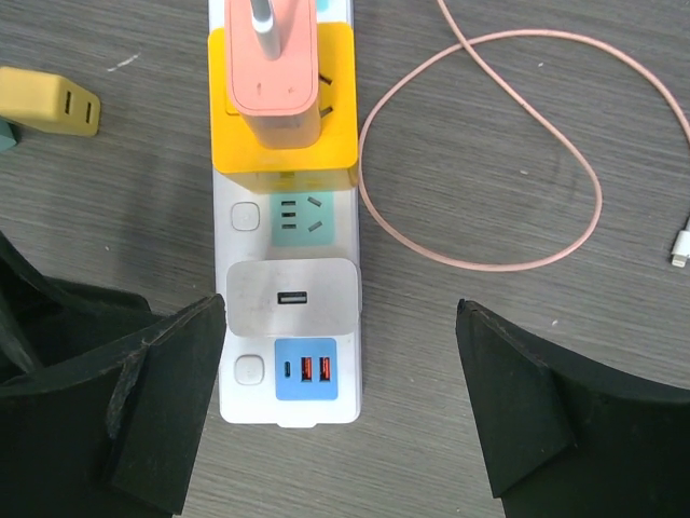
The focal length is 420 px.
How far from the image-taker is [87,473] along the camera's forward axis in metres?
0.07

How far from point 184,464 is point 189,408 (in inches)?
0.58

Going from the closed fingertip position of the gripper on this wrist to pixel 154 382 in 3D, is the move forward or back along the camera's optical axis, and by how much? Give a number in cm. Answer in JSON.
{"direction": "back", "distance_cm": 5.3}

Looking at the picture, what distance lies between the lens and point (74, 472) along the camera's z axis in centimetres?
7.0

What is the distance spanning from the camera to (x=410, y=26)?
251 millimetres

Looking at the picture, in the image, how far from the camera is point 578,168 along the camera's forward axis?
9.72 inches

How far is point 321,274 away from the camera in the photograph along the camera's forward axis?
17.0cm

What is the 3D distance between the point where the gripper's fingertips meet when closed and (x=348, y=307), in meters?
0.02

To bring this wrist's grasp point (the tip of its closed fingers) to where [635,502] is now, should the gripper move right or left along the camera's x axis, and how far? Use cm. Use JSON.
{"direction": "right", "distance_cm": 4.5}

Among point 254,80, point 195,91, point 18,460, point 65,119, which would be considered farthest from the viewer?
point 195,91

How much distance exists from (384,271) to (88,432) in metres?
0.20

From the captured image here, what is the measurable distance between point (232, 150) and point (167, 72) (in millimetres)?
135

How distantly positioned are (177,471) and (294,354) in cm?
11.9

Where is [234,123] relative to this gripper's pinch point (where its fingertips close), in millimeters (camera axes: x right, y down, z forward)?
(-42, -71, 18)

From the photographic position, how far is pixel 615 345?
0.25 meters

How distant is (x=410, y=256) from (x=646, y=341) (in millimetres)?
147

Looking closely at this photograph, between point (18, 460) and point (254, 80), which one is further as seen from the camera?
point (254, 80)

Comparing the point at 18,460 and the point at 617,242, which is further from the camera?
the point at 617,242

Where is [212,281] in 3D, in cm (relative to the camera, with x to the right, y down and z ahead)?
(-8.2, 1.4, 26.0)

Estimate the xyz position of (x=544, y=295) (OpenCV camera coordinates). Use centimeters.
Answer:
(11.8, 2.2, 24.9)

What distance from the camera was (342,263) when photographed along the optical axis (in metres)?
0.17

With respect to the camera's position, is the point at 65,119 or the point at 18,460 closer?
the point at 18,460

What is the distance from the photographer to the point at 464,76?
25.0cm

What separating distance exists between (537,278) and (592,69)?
0.417 feet

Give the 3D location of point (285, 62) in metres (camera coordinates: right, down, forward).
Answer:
(-0.018, -0.058, 0.124)

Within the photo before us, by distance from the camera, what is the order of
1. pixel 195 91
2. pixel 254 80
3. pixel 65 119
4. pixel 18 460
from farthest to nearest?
pixel 195 91 → pixel 65 119 → pixel 254 80 → pixel 18 460

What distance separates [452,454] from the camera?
25.4 cm
